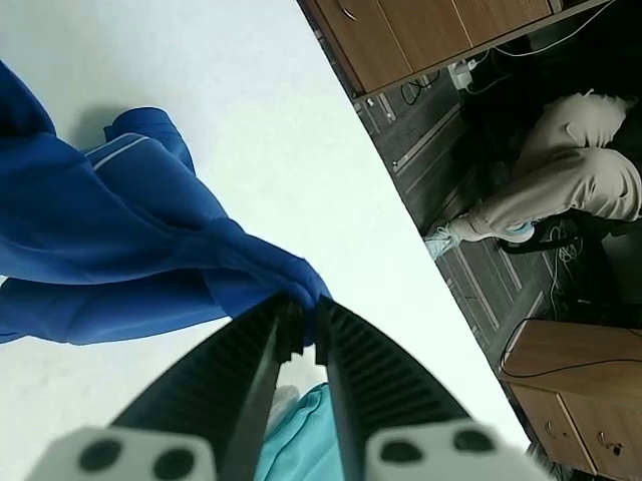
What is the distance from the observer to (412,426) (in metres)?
0.084

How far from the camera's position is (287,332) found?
0.435 feet

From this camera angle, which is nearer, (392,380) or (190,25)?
(392,380)

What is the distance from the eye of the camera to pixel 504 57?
1.645 meters

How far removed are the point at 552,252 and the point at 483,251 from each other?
0.484 meters

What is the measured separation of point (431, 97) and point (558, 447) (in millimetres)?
1391

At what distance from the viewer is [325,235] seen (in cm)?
40.1

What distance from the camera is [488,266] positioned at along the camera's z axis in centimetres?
174.2

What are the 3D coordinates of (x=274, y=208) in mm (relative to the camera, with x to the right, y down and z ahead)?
(-47, -26, 371)

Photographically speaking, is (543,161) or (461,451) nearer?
(461,451)

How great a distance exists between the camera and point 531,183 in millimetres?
1266

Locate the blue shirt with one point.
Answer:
[111, 241]

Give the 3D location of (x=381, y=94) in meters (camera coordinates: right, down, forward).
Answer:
(0.166, -0.482, 1.491)

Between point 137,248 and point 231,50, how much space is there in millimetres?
248

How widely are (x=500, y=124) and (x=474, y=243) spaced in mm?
459

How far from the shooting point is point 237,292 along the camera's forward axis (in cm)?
16.0

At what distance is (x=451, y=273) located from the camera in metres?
1.617

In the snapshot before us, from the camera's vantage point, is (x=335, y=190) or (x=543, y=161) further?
(x=543, y=161)
